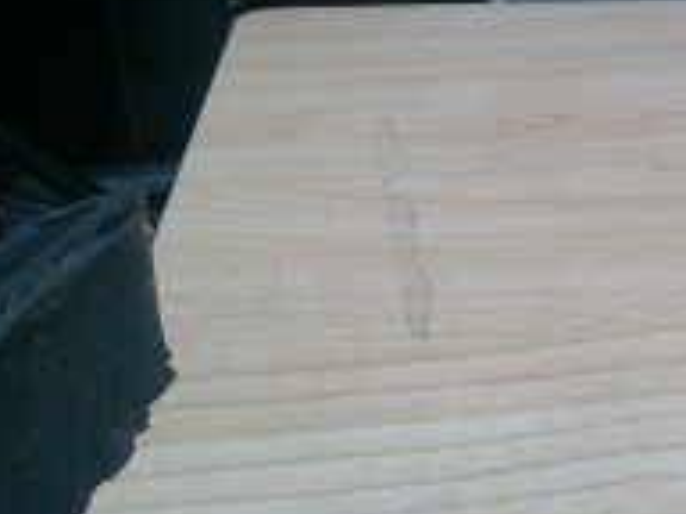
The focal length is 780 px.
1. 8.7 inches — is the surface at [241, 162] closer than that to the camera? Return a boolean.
false
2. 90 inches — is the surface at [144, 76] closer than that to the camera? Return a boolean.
true
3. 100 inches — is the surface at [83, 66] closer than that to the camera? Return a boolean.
true
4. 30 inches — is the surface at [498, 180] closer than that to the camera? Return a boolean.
true
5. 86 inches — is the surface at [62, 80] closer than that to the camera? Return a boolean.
true
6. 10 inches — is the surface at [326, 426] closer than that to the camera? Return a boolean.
true
